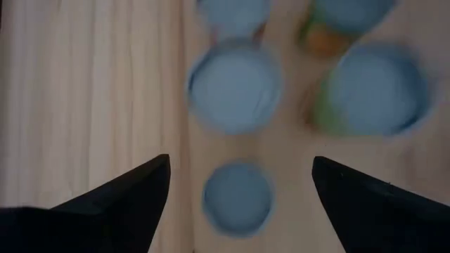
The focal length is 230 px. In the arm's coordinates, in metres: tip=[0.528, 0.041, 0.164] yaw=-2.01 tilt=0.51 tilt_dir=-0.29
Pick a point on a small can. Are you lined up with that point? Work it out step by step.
Small can: at (239, 197)
Going straight down, the gripper lands at: (247, 167)
Gap right in the picture ≈ -0.008 m
Gap up in the picture ≈ -0.026 m
Picture right, in the arm's axes = (cos(yaw), sin(yaw)) = (cos(-2.01), sin(-2.01)) = (-0.425, -0.905)
Picture up, in the arm's axes = (-sin(yaw), cos(yaw)) = (0.905, -0.425)
Move = gap right · picture right + gap up · picture up = -0.008 · (-0.425, -0.905) + (-0.026) · (0.905, -0.425) = (-0.020, 0.018) m
Goal = tip + move = (0.528, 0.041) + (-0.020, 0.018) = (0.508, 0.059) m
Distance to move = √((-0.020)² + 0.018²) = 0.027 m
Lined up (within 0.02 m)? 0.027 ≥ 0.02, so no
